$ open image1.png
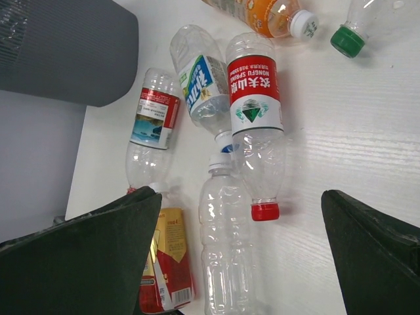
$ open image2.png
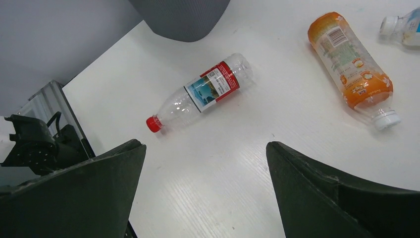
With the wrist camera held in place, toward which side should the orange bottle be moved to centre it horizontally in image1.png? left
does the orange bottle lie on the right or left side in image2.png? right
